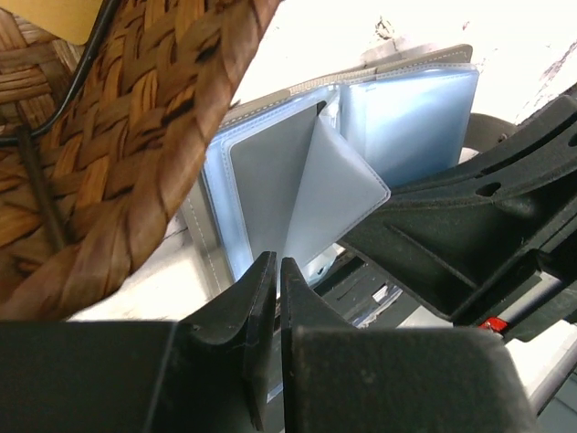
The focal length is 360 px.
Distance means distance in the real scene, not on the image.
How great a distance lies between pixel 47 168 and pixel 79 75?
0.033 metres

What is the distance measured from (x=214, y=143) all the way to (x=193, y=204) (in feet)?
0.091

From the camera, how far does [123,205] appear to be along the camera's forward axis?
51 mm

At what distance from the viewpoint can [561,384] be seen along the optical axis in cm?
186.7

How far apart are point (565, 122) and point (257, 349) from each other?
14.4 centimetres

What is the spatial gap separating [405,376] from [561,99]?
0.560ft

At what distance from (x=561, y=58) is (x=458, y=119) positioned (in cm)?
21.4

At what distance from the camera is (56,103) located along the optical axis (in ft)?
0.327

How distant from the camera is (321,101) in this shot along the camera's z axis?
156 mm

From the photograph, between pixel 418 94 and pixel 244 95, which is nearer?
pixel 244 95

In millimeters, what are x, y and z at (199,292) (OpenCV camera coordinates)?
(-43, 37, 172)

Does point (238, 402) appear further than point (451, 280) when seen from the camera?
No

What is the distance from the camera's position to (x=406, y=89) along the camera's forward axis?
156mm

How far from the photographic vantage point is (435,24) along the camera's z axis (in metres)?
0.185

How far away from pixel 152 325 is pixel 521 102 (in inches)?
13.59

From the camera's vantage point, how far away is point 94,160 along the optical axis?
67 millimetres

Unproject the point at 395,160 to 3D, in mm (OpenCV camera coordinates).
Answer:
(53, -28, 176)

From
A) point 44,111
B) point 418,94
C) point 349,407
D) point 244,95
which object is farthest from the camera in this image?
point 418,94

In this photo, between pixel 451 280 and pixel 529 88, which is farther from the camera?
pixel 529 88

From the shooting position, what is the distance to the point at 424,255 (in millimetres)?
168

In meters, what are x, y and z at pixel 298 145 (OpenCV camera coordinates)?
(0.004, -0.031, 0.157)

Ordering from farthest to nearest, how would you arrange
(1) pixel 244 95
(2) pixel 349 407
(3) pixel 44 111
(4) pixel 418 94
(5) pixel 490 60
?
1. (5) pixel 490 60
2. (4) pixel 418 94
3. (1) pixel 244 95
4. (3) pixel 44 111
5. (2) pixel 349 407

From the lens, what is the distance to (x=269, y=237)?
0.559 ft
